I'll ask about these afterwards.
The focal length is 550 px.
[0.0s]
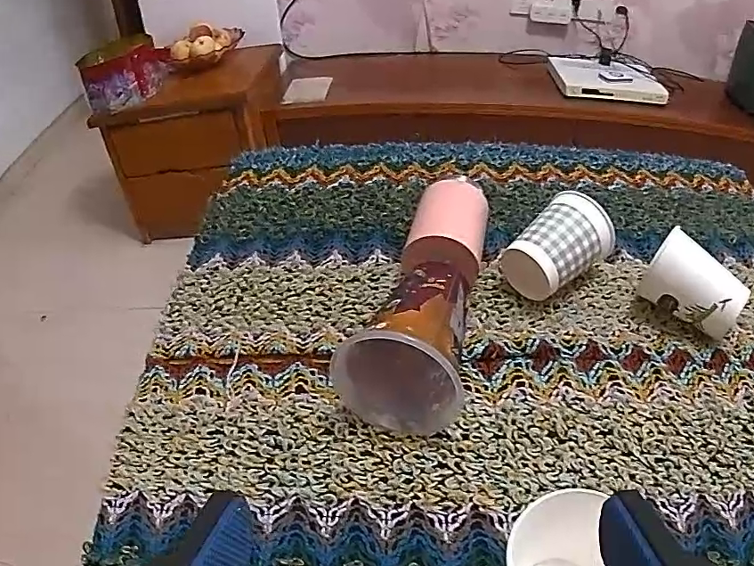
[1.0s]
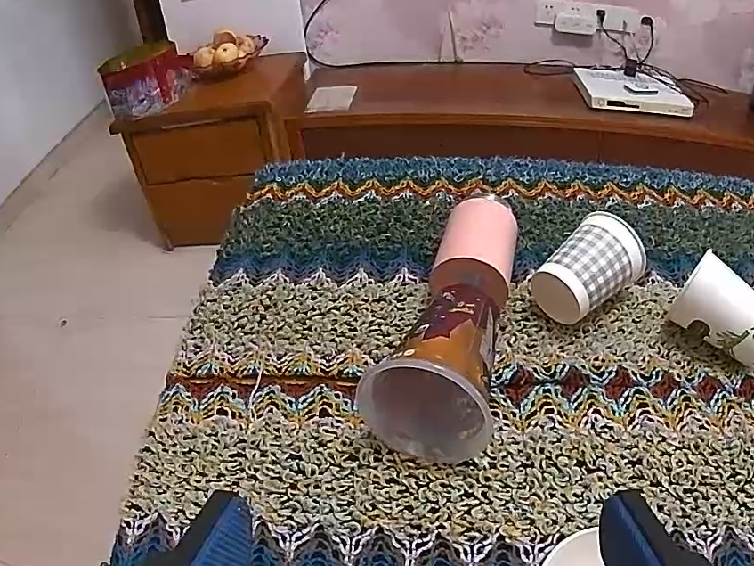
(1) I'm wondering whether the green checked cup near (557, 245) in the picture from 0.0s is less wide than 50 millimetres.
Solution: No.
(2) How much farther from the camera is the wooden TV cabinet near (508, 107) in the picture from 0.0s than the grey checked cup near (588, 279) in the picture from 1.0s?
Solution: 936 millimetres.
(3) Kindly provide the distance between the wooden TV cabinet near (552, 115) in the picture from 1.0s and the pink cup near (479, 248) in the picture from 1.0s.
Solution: 1109 millimetres.
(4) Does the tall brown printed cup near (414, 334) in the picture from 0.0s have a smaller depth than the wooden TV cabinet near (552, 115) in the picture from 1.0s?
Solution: Yes.
